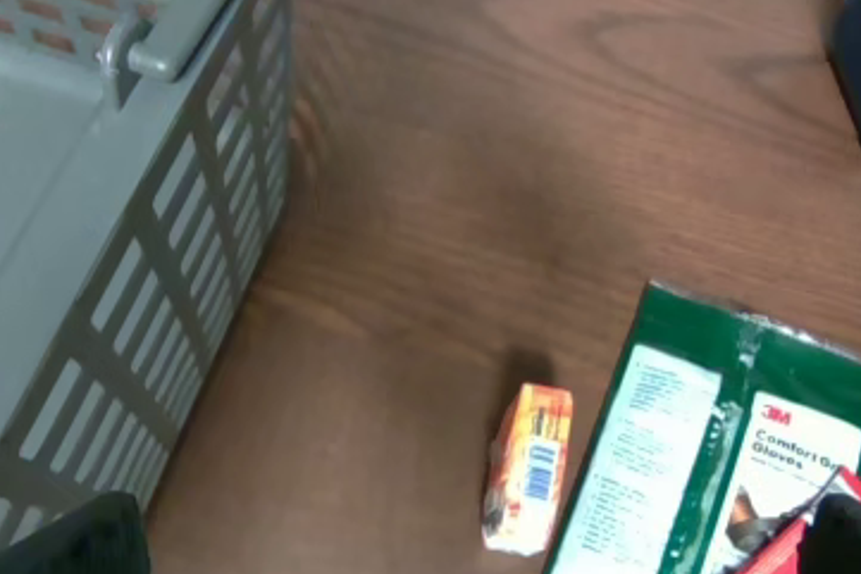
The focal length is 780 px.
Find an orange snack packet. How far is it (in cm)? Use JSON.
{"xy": [528, 451], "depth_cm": 36.3}
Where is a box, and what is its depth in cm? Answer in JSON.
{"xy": [731, 384], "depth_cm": 42.4}
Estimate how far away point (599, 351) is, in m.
0.444
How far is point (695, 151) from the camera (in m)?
0.509
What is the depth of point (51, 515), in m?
0.222
